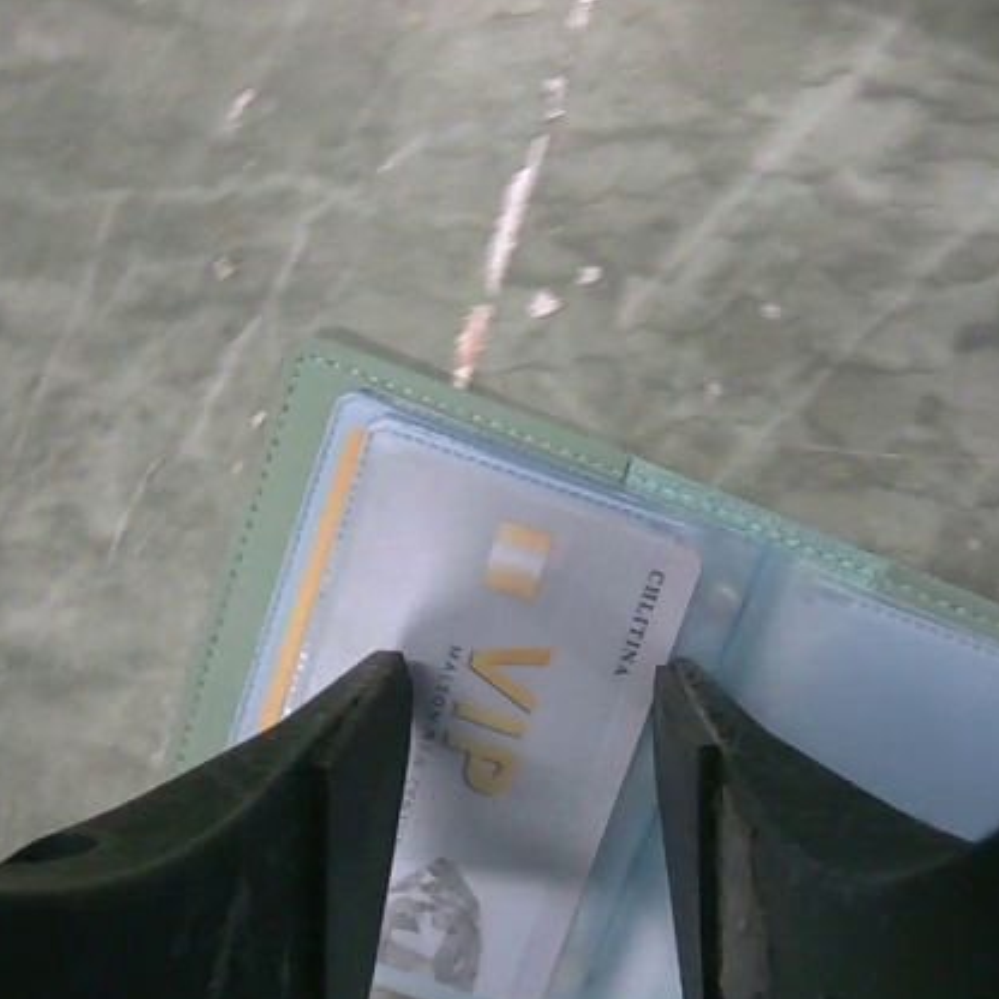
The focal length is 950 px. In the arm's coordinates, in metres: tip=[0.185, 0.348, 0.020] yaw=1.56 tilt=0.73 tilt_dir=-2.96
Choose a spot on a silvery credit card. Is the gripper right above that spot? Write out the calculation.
Silvery credit card: pixel (531, 599)
Going straight down, the gripper lands at: (556, 657)
Error right in the picture ≈ -0.004 m
Error up in the picture ≈ 0.010 m
Picture right, in the arm's axes = (cos(yaw), sin(yaw)) = (cos(1.56), sin(1.56)) = (0.011, 1.000)
Picture up, in the arm's axes = (-sin(yaw), cos(yaw)) = (-1.000, 0.011)
Move = error right × picture right + error up × picture up = -0.004 × (0.011, 1.000) + 0.010 × (-1.000, 0.011) = (-0.010, -0.004) m
New position = tip + move = (0.185, 0.348) + (-0.010, -0.004) = (0.175, 0.344) m
Distance to move = √((-0.010)² + (-0.004)²) = 0.011 m
Lined up (within 0.02 m)? 0.011 < 0.02, so yes
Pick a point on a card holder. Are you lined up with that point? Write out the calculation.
Card holder: pixel (959, 707)
Going straight down, the gripper lands at: (556, 657)
Error right in the picture ≈ 0.065 m
Error up in the picture ≈ -0.006 m
Picture right, in the arm's axes = (cos(yaw), sin(yaw)) = (cos(1.56), sin(1.56)) = (0.011, 1.000)
Picture up, in the arm's axes = (-sin(yaw), cos(yaw)) = (-1.000, 0.011)
Move = error right × picture right + error up × picture up = 0.065 × (0.011, 1.000) + (-0.006) × (-1.000, 0.011) = (0.007, 0.065) m
New position = tip + move = (0.185, 0.348) + (0.007, 0.065) = (0.192, 0.413) m
Distance to move = √(0.007² + 0.065²) = 0.065 m
Lined up (within 0.02 m)? 0.065 ≥ 0.02, so no
